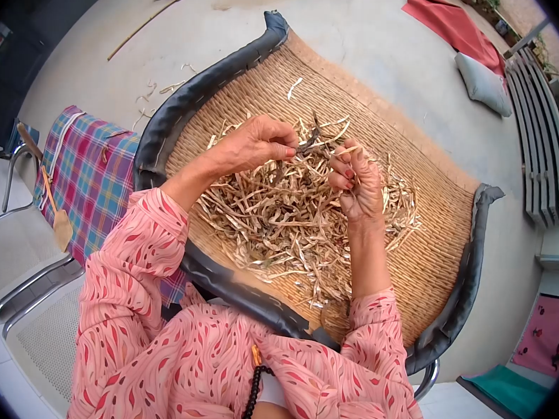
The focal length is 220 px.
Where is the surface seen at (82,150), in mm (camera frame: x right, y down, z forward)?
(-690, -205, 502)

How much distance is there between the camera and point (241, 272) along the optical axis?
385 mm

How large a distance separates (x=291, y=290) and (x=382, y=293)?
186 millimetres

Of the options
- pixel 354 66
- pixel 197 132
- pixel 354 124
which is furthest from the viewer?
pixel 354 66

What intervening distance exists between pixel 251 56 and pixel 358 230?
0.375m

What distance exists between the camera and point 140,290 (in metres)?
0.199

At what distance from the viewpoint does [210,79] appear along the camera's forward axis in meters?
0.316

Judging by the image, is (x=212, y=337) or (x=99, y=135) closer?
(x=212, y=337)

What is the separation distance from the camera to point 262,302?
0.289m

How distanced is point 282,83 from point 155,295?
475mm

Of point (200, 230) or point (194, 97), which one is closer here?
point (194, 97)

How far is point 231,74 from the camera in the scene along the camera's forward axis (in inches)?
13.57

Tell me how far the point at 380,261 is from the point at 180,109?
392mm

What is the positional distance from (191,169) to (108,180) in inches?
18.69

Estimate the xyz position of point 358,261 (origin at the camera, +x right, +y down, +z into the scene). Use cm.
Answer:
(12.0, 8.0, 31.0)

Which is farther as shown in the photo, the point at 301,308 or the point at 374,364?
the point at 301,308

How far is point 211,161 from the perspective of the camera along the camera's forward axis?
0.750 feet

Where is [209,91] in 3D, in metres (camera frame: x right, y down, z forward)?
(-0.125, -0.211, 0.333)

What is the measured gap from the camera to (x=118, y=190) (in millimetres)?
484

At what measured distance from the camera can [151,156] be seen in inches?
10.67

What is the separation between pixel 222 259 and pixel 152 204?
0.199 metres

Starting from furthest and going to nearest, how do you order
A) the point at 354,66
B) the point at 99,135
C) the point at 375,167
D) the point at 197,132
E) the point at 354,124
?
the point at 354,66
the point at 99,135
the point at 354,124
the point at 197,132
the point at 375,167

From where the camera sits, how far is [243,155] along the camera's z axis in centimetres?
23.9
